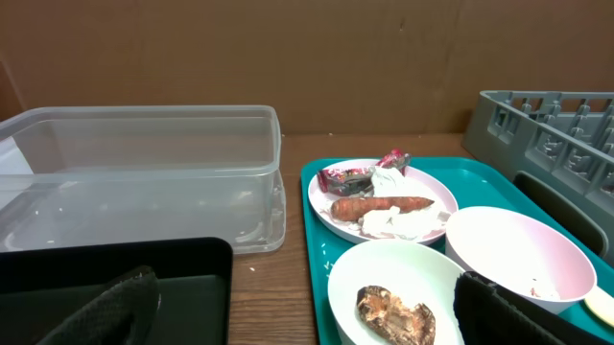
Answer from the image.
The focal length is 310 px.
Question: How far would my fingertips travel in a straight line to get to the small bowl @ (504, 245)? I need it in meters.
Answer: Measured at the fingertips, my distance to the small bowl @ (504, 245) is 0.308 m.

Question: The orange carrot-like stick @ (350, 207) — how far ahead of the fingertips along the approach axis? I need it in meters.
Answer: Looking down the gripper's axis, the fingertips are behind the orange carrot-like stick by 0.235 m.

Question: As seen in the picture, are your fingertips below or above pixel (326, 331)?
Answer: The fingertips appear above pixel (326, 331) in the picture.

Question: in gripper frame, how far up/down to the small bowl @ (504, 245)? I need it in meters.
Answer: In the gripper's frame, the vertical correction needed to align with the small bowl @ (504, 245) is 0.136 m down.

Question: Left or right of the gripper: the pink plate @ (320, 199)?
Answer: To line up with the pink plate @ (320, 199), the gripper must shift right.

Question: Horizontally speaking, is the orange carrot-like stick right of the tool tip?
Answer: Yes.

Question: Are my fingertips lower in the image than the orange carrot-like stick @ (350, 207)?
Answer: Yes.

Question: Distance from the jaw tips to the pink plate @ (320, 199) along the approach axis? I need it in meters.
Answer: The along-axis distance from the fingertips to the pink plate @ (320, 199) works out to 0.279 m.

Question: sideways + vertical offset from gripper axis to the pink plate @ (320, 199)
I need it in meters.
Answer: The in-plane displacement from the gripper axis to the pink plate @ (320, 199) amounts to 0.017 m right and 0.136 m down.

